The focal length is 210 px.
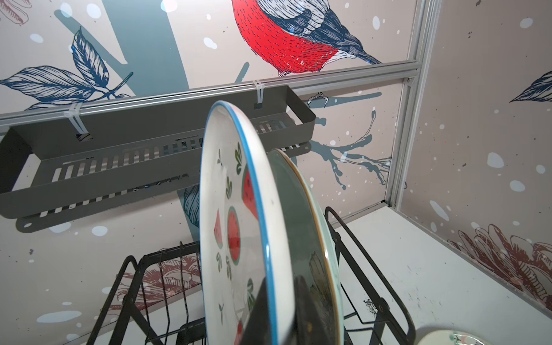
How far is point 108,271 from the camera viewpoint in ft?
1.52

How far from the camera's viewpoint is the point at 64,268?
425mm

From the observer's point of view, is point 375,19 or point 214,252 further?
point 375,19

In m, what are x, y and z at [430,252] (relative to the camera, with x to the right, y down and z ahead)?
(0.407, 0.197, 0.537)

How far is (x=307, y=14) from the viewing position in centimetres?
42.0

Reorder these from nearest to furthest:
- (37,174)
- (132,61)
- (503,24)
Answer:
(37,174)
(132,61)
(503,24)

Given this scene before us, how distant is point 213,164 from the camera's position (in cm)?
19.7

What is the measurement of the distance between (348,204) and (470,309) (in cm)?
35.5

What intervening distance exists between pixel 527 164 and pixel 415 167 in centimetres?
25.1

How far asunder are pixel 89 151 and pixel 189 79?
19.2cm

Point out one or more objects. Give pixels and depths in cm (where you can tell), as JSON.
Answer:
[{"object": "black slotted basket", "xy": [116, 165]}, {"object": "mint plate", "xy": [295, 229]}, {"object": "watermelon plate", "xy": [231, 210], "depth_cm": 17.0}]

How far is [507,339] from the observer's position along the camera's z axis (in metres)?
0.37

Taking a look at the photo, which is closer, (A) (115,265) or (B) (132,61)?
(B) (132,61)

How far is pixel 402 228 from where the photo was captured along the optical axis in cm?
61.7

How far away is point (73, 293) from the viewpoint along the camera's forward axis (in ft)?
1.47

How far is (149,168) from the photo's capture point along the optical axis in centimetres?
25.6

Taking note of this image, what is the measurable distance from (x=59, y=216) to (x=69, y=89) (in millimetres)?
194

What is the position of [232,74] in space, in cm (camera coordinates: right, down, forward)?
(-8.5, -18.3, 41.3)
